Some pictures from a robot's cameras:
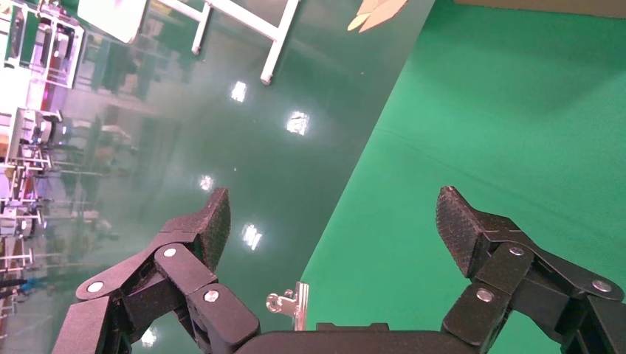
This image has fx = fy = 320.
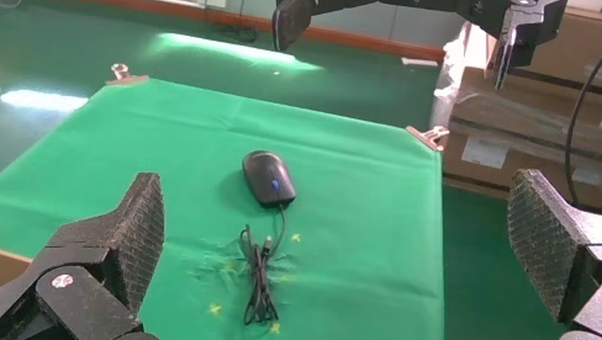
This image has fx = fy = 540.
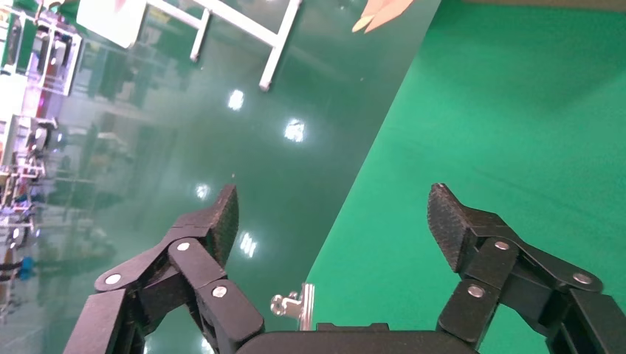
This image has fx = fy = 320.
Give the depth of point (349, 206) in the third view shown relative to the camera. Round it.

39 cm

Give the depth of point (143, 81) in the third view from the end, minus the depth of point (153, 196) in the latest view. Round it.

34 cm

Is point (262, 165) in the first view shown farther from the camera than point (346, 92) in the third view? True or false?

true

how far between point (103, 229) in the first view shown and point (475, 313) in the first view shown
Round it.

315 cm

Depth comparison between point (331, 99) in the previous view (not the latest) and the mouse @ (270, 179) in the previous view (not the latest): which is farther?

point (331, 99) in the previous view (not the latest)

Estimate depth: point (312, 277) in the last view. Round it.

42 cm

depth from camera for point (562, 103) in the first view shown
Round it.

25 cm

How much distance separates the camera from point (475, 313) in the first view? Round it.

8 cm

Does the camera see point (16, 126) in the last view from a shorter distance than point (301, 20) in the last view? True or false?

false

